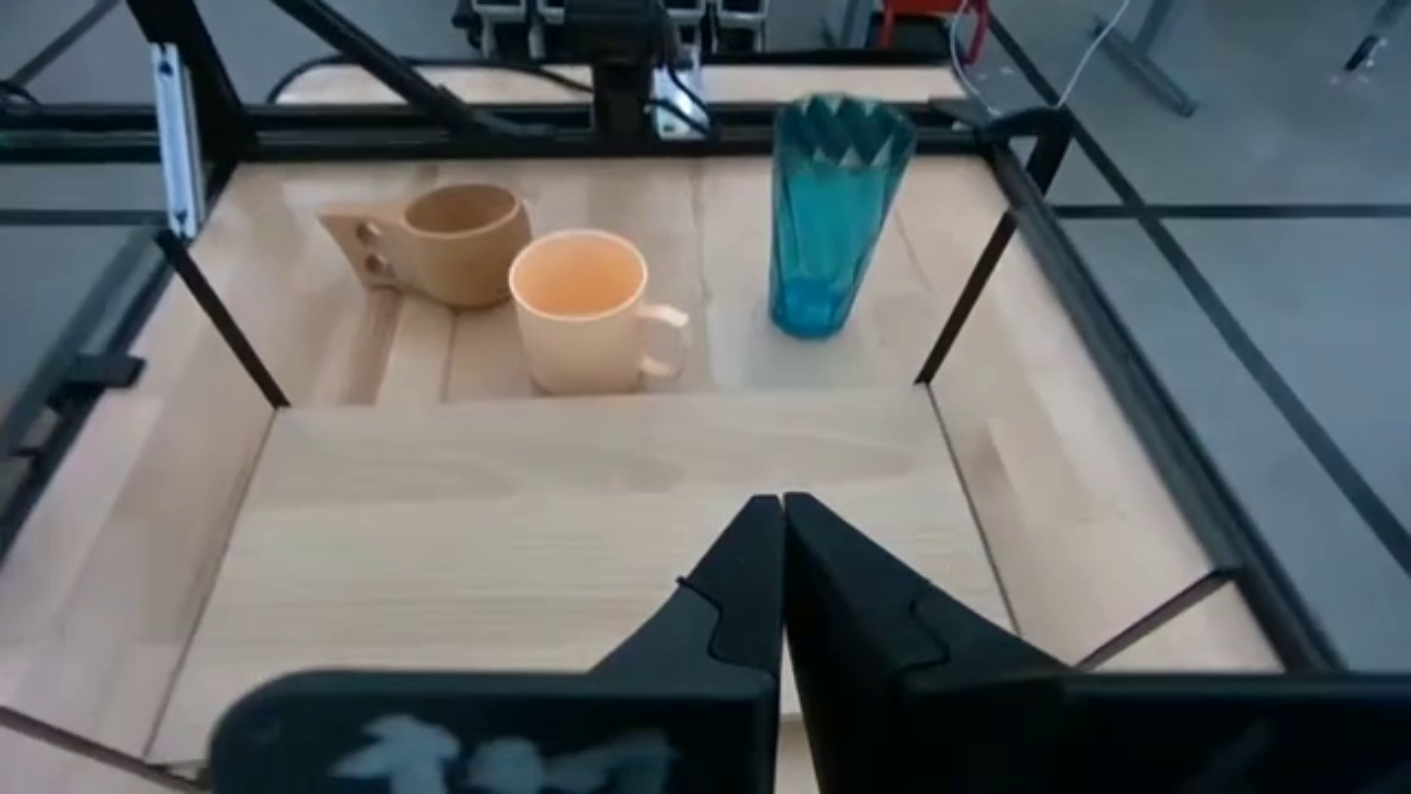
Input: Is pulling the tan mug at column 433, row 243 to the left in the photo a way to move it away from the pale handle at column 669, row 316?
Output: yes
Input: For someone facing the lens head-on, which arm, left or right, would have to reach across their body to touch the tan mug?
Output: left
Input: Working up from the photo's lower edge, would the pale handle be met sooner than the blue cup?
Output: yes
